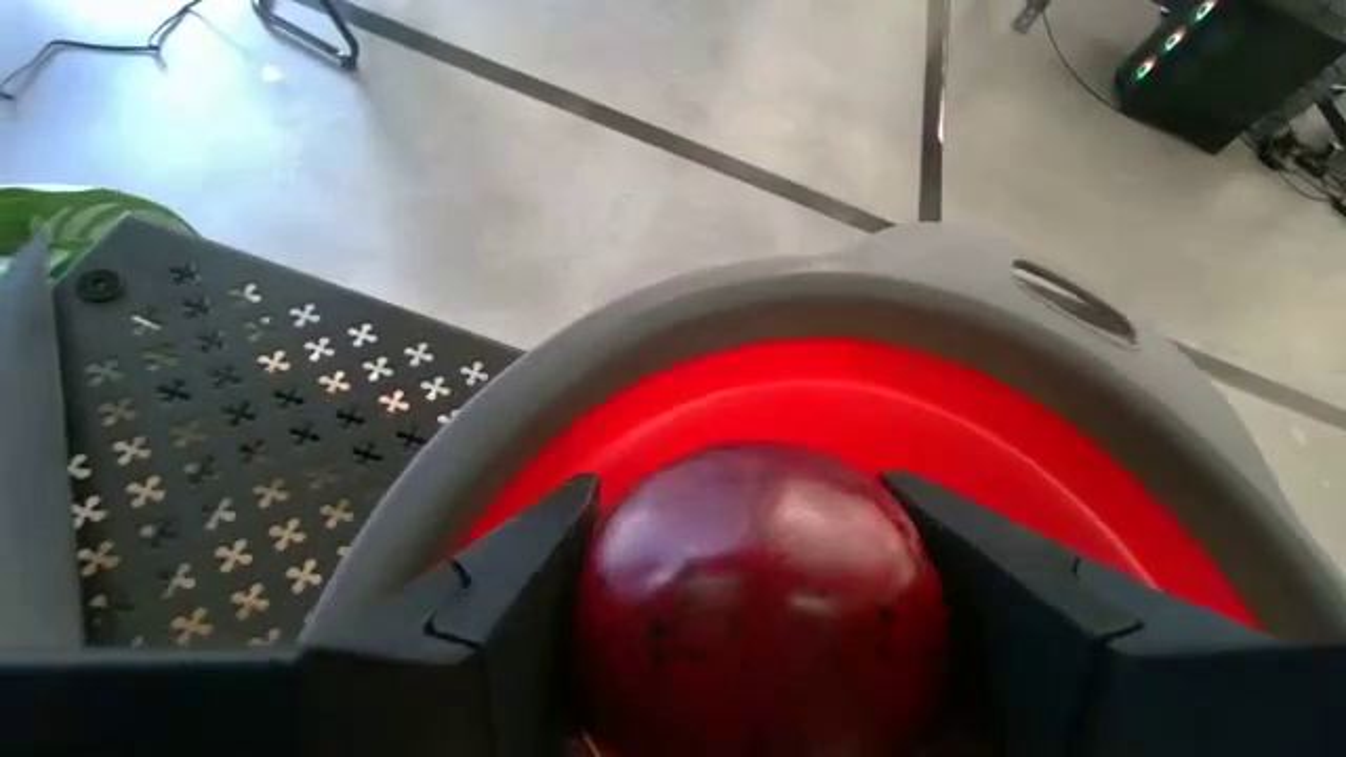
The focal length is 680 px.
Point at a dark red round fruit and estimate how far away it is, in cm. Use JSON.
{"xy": [764, 617], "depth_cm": 7.3}
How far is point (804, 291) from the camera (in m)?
0.139
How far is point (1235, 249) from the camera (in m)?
2.470
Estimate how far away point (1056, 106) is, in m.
2.588
